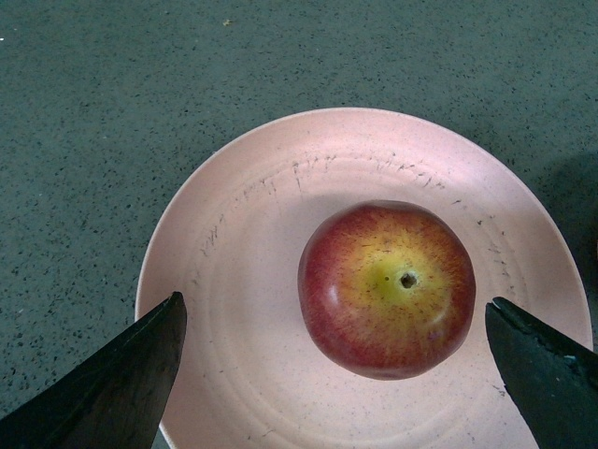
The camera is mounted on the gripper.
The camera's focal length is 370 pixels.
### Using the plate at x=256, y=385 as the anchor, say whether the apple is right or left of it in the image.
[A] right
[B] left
A

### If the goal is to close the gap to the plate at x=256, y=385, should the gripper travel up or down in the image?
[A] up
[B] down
B

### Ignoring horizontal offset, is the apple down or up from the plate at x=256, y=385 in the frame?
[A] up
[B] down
A

